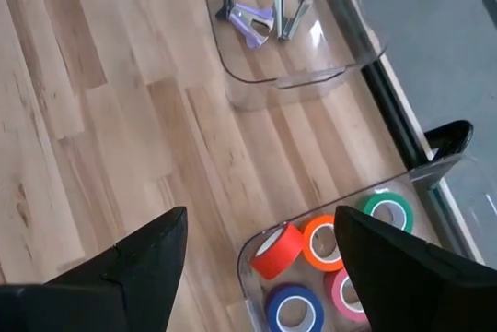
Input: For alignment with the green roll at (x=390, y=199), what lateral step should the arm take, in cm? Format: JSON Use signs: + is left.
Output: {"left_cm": -17}
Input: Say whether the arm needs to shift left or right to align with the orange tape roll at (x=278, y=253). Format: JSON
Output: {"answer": "right"}
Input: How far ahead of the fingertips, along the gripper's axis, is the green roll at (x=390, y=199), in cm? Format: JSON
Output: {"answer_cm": 22}
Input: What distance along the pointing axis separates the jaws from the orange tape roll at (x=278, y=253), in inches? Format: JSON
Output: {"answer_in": 6}
